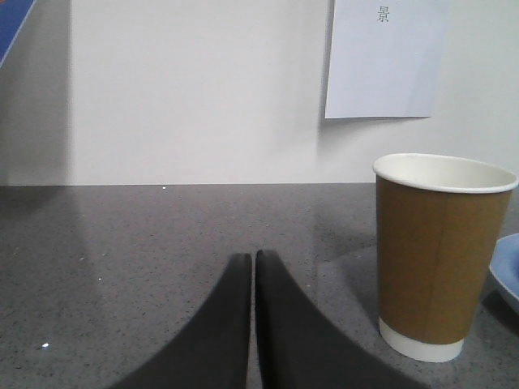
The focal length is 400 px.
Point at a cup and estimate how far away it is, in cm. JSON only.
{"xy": [438, 252], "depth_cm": 24.7}
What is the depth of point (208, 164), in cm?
65.1
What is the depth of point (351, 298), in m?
0.343
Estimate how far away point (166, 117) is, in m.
0.626
